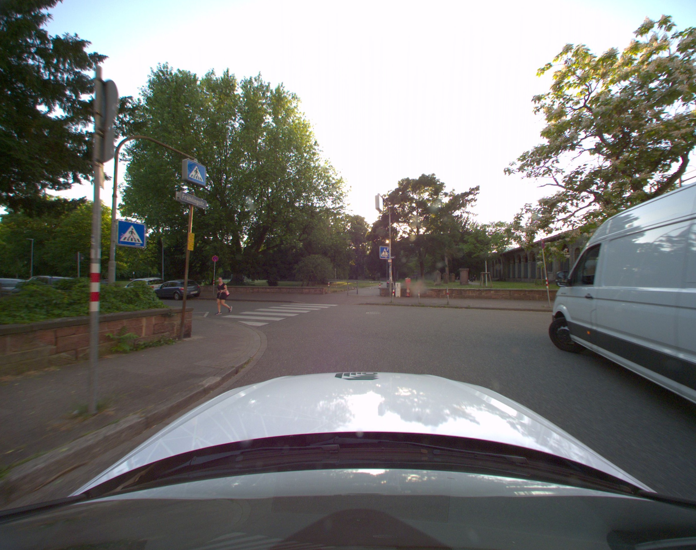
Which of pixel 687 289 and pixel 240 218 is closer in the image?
pixel 687 289

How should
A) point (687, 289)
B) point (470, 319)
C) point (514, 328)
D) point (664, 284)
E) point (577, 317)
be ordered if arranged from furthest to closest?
point (470, 319), point (514, 328), point (577, 317), point (664, 284), point (687, 289)

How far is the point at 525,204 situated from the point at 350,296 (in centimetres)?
1173

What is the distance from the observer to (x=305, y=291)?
20.3m

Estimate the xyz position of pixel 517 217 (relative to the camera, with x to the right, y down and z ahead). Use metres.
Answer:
(9.13, -3.08, 14.46)

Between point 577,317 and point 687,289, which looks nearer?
point 687,289

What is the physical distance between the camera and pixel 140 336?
5.30m

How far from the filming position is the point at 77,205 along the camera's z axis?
544 inches

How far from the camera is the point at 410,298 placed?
51.7 feet

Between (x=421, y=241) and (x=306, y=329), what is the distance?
26.0 m

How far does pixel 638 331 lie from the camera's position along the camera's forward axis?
317 cm

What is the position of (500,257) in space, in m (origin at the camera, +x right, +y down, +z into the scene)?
(32.42, -3.45, 57.31)

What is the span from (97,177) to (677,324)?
626 cm

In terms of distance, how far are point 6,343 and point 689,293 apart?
823 cm

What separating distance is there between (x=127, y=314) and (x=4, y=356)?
155 cm

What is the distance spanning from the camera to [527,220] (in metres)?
13.6

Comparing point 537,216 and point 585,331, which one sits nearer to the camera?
point 585,331

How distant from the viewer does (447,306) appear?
12.6 meters

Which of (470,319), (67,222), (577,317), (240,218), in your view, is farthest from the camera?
(67,222)

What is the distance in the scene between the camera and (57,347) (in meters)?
4.14

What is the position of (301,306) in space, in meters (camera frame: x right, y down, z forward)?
(-2.59, 1.65, 13.04)

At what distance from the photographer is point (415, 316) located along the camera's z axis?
934cm

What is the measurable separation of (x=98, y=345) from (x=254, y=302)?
11788 millimetres
